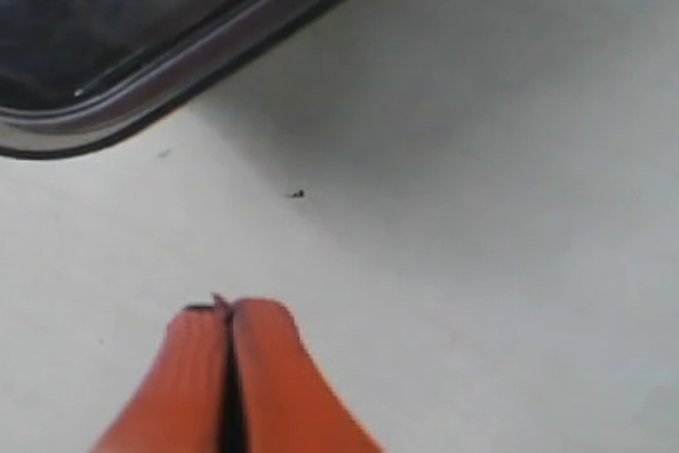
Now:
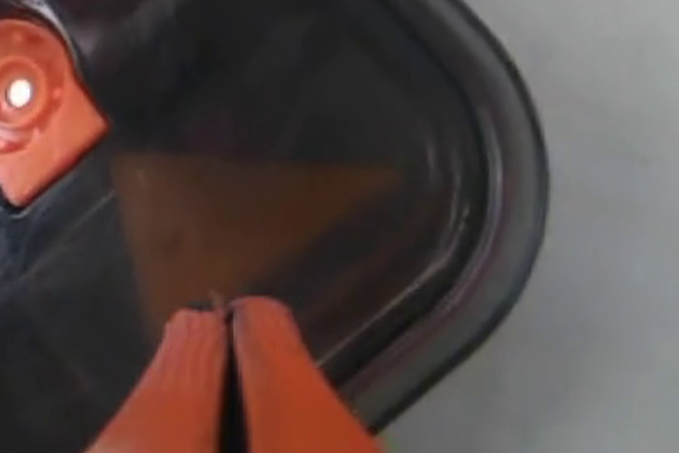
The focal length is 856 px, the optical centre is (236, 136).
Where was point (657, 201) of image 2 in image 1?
out of view
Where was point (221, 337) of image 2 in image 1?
on the gripper
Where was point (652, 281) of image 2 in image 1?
out of view
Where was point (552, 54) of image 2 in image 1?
out of view
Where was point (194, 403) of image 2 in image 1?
on the gripper
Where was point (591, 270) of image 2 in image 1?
out of view
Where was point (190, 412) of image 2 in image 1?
on the gripper
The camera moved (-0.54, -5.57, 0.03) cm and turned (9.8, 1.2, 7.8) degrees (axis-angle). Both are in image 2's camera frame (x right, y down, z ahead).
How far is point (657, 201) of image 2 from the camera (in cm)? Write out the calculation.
Same point in image 1: out of view, so can't triangulate
Depth by eye ~ 20.7 cm
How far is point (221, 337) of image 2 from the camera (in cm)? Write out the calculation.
Same point in image 1: it moves with the camera, so can't triangulate
Depth by eye ~ 10.3 cm
